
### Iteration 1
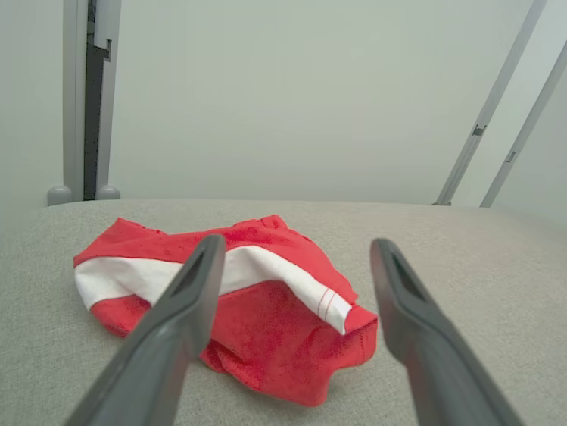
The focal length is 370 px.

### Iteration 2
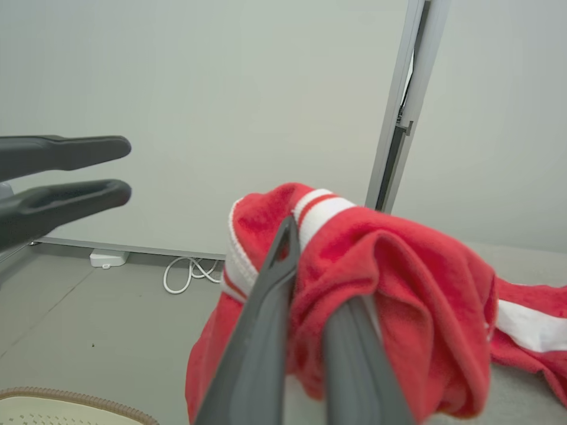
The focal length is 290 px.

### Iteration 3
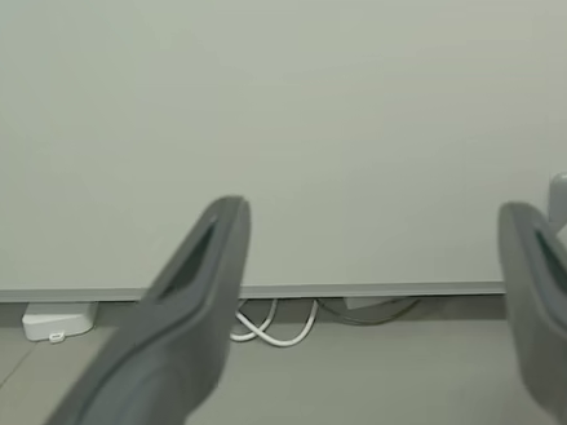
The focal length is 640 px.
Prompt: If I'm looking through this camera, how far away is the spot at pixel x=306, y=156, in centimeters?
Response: ~78.5 cm

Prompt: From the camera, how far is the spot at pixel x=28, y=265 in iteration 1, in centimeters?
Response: ~33.3 cm

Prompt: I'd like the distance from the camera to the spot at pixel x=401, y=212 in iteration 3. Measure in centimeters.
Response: ~80.2 cm

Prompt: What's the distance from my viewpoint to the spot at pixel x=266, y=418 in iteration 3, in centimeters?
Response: ~78.2 cm

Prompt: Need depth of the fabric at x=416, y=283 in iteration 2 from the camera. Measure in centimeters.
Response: ~7.6 cm

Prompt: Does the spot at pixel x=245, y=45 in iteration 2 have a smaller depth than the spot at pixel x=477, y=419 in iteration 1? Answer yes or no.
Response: no

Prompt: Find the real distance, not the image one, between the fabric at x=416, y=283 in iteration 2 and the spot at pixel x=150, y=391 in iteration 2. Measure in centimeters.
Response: ~66.7 cm

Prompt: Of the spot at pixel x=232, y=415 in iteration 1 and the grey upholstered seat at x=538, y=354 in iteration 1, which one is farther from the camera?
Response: the grey upholstered seat at x=538, y=354 in iteration 1

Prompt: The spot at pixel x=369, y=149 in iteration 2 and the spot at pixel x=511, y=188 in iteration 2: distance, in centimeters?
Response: ~38.3 cm

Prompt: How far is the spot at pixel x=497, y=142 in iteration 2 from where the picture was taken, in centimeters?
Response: ~63.0 cm

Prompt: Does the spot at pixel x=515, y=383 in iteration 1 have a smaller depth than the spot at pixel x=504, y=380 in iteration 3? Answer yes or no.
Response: yes

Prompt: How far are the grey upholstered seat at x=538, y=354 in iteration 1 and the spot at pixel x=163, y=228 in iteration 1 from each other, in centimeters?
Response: ~41.1 cm

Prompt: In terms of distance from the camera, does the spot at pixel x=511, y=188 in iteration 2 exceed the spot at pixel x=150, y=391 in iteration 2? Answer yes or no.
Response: yes

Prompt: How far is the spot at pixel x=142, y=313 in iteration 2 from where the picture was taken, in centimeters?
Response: ~74.2 cm

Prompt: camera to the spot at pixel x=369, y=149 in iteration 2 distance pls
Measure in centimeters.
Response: ~67.1 cm

